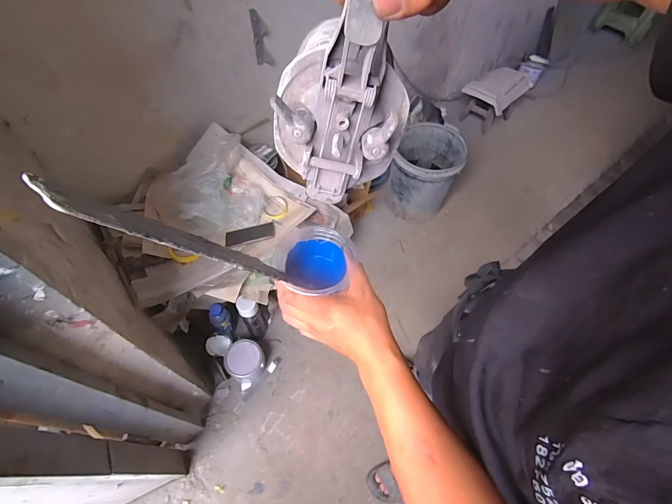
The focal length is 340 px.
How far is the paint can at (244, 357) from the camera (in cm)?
123.4
